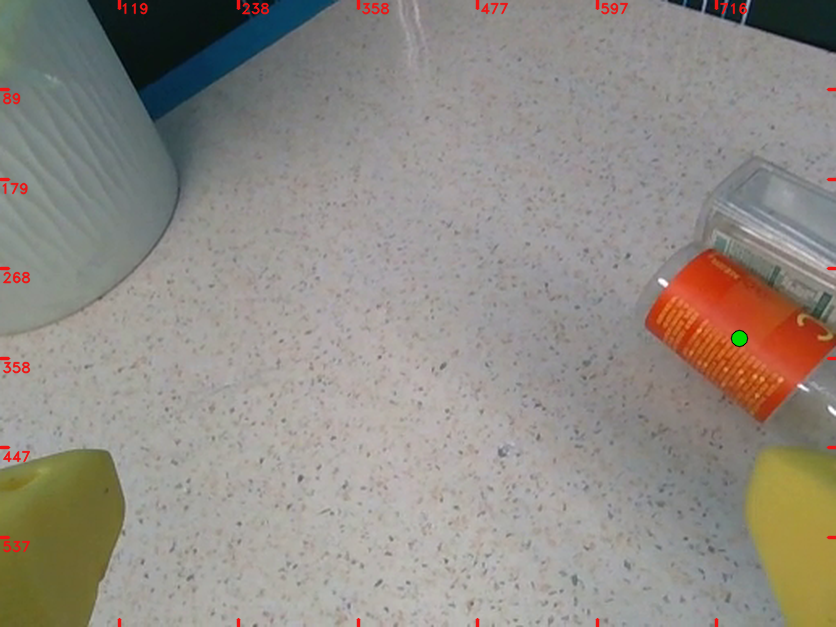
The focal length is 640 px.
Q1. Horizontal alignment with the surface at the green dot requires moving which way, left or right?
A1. right

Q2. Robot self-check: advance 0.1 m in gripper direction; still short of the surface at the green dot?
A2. yes

